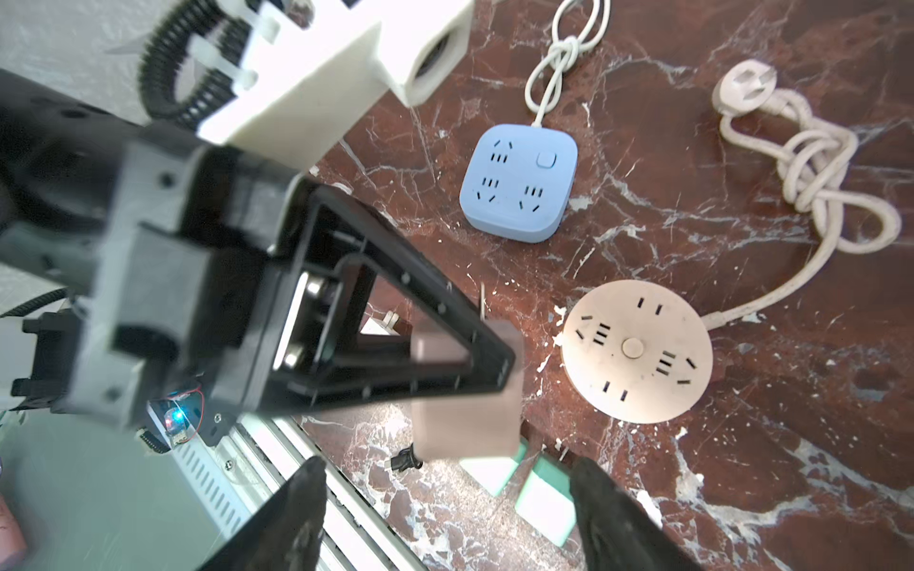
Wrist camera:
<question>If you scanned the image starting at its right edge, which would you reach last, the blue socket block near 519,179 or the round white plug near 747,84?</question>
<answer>the blue socket block</answer>
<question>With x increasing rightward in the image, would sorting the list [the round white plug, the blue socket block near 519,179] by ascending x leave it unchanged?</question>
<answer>no</answer>
